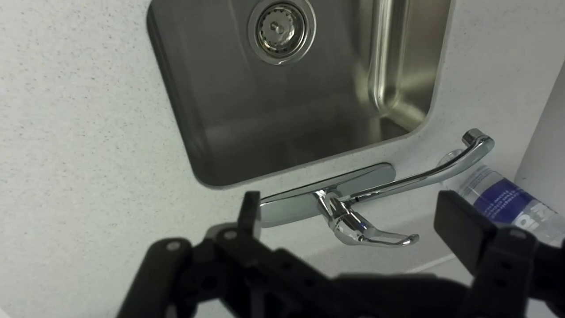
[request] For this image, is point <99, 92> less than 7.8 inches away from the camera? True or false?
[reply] False
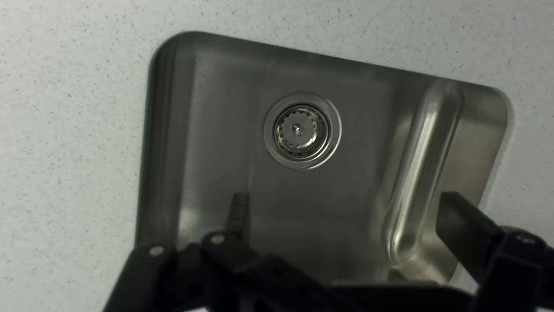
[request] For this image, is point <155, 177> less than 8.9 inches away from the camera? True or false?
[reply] False
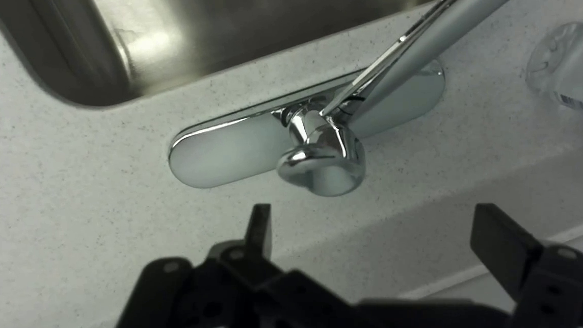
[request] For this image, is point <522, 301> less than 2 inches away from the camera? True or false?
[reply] False
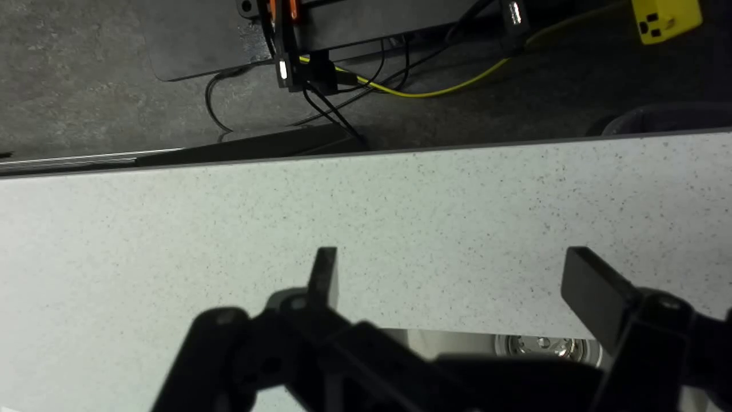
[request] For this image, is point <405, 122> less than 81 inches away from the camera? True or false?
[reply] True
